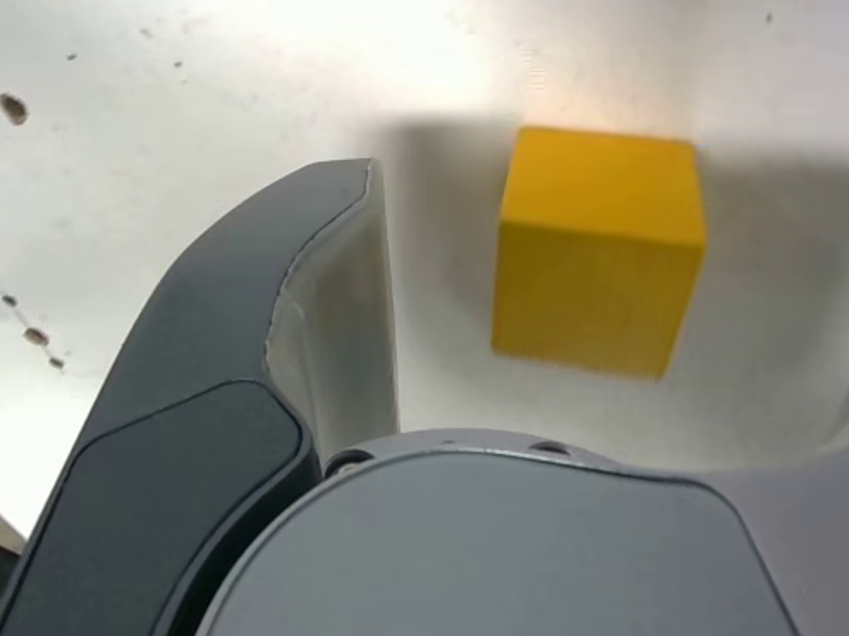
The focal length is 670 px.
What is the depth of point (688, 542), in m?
0.05
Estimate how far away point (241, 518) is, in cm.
6.3
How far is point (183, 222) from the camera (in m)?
0.22
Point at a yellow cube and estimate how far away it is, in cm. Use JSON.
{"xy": [604, 214], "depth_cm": 13.6}
